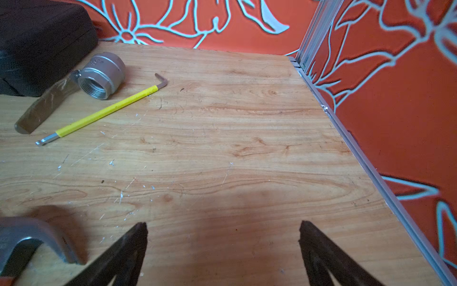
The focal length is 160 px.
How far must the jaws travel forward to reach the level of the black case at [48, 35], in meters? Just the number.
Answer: 0.21
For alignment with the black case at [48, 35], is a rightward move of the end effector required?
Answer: no
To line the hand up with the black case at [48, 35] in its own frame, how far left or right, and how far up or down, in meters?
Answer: left by 0.26 and up by 0.11
